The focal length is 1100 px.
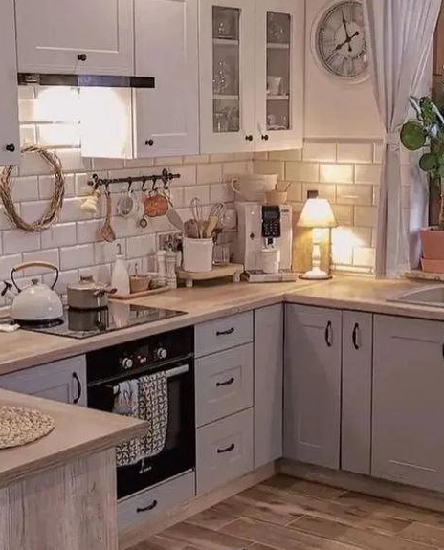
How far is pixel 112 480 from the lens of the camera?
2.92m

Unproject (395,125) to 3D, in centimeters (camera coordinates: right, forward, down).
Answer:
(80, 510, -68)

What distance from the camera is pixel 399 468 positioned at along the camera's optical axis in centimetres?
468

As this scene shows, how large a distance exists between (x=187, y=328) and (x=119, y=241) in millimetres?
706

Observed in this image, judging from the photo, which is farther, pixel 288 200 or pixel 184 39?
pixel 288 200

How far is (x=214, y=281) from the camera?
5.09 m

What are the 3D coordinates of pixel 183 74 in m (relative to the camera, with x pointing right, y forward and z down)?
(-0.16, 4.75, -0.85)

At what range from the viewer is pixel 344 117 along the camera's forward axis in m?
5.38

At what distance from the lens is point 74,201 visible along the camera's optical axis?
15.4ft

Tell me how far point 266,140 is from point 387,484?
171 cm

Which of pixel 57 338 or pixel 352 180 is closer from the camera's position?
pixel 57 338

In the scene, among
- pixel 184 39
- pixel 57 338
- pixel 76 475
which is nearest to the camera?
pixel 76 475

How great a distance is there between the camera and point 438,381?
178 inches

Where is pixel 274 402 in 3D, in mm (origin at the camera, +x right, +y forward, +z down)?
(237, 4962, 577)

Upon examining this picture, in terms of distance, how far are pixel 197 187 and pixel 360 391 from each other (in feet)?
4.27

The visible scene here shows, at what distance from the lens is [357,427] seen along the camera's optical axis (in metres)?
4.78

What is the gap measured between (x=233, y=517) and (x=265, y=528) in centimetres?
19

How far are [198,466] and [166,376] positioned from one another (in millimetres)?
464

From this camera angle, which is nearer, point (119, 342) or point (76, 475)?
point (76, 475)

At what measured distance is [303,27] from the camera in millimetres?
5481

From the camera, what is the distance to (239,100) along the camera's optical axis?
509 cm

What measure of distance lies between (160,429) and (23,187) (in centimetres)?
111

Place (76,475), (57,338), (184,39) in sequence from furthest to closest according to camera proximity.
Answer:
1. (184,39)
2. (57,338)
3. (76,475)
